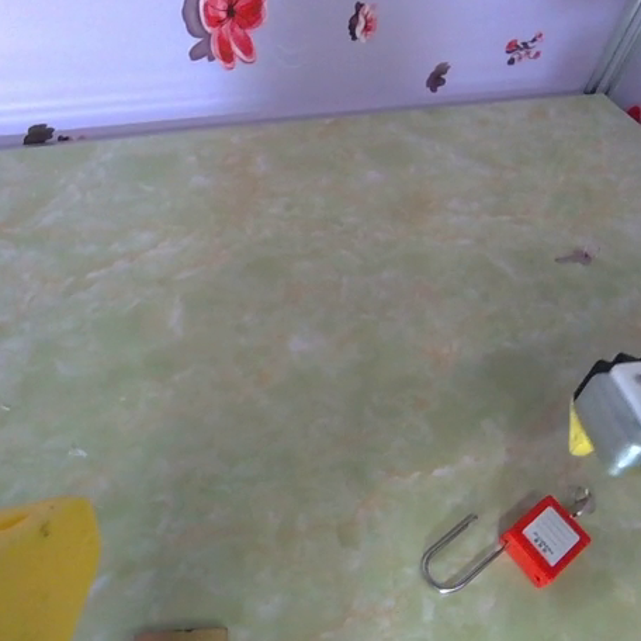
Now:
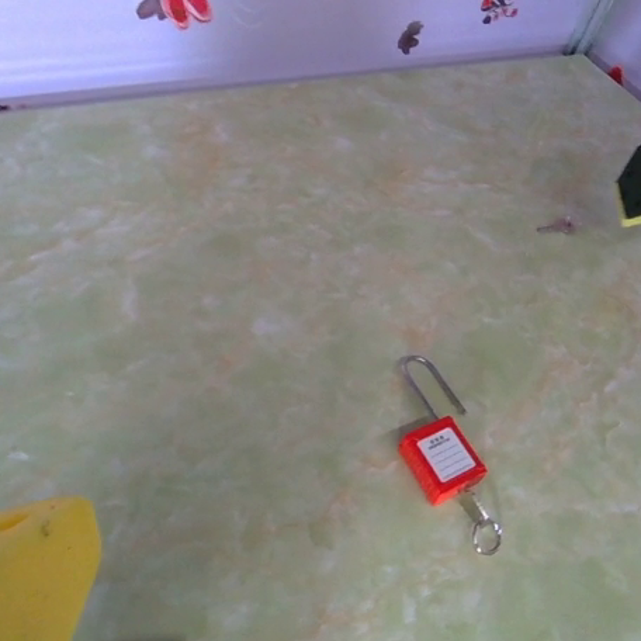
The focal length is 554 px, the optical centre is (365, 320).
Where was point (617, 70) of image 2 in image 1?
[636, 109]
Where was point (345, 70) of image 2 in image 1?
[376, 107]
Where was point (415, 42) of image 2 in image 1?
[442, 82]
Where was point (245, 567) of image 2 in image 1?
[278, 562]
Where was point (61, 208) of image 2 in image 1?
[116, 231]
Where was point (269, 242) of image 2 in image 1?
[303, 266]
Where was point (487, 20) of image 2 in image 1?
[511, 61]
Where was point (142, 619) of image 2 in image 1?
[185, 604]
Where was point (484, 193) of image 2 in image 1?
[505, 224]
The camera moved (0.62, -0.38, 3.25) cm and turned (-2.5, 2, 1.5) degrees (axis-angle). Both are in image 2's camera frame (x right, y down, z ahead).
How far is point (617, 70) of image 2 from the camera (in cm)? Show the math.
In image 1: (636, 109)
Lens distortion: small
Without the rotation = (636, 109) rotated by (2.5, -2, -1.5) degrees = (611, 78)
Disparity in y = 78 - 70 = 8 px, too small to triangulate
Depth ~ 82.0 cm
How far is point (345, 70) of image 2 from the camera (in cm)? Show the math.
In image 1: (376, 107)
Lens distortion: small
Without the rotation = (376, 107) rotated by (2.5, -2, -1.5) degrees = (351, 79)
Disparity in y = 79 - 70 = 9 px, too small to triangulate
Depth ~ 68.5 cm
